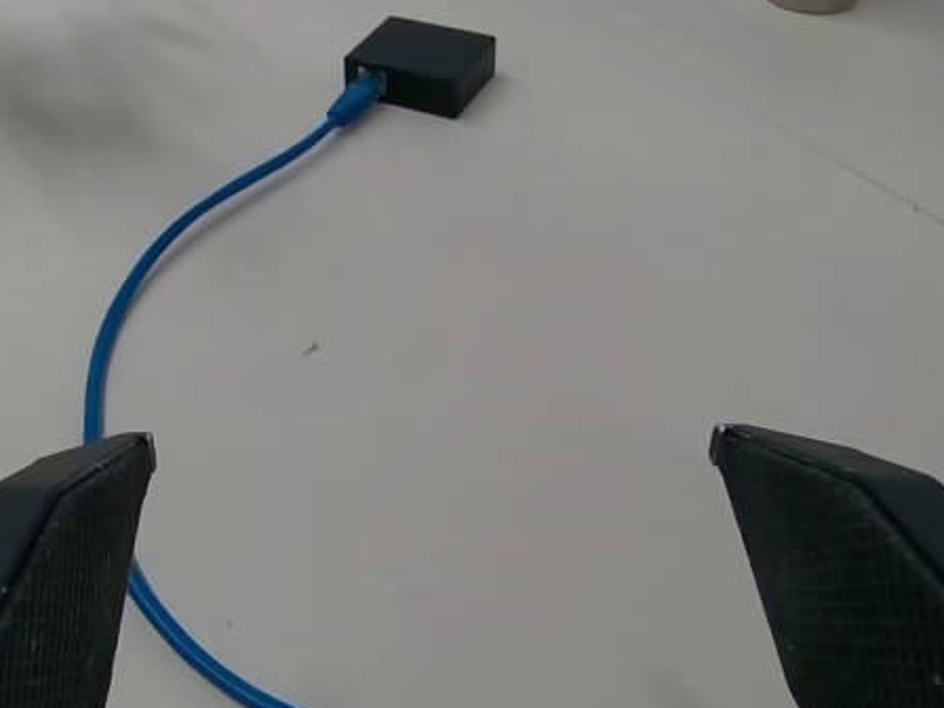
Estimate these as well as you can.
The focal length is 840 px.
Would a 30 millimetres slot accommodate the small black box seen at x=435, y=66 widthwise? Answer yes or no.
no

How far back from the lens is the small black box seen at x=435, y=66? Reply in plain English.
The small black box seen at x=435, y=66 appears at a camera distance of 34.9 centimetres.

